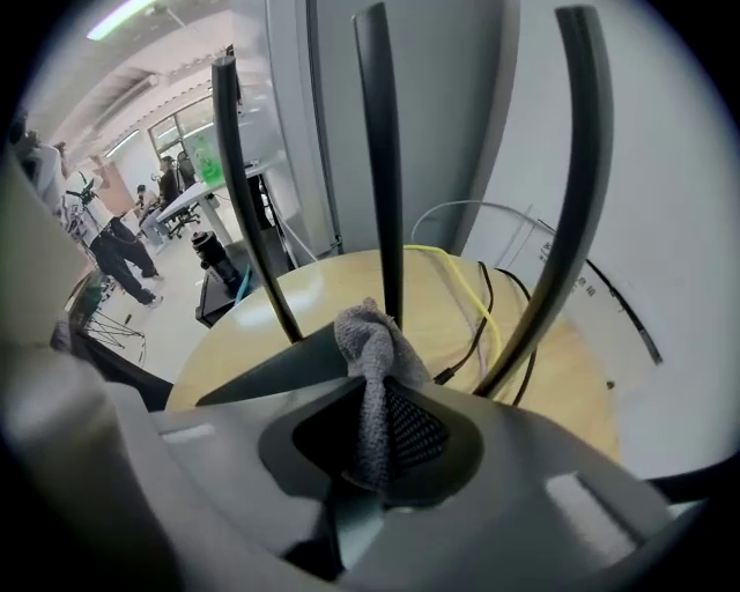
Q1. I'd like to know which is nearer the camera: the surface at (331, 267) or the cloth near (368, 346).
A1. The cloth near (368, 346), I think.

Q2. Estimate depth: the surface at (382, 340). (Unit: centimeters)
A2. Roughly 10.8 centimeters.

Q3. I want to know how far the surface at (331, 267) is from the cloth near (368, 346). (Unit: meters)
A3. Roughly 0.159 meters in a straight line.

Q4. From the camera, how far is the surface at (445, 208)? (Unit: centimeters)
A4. Somewhere near 46.9 centimeters.

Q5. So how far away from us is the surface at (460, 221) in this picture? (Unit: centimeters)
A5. Approximately 54.9 centimeters.

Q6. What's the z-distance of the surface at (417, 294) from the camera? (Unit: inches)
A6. I'd say 8.2 inches.

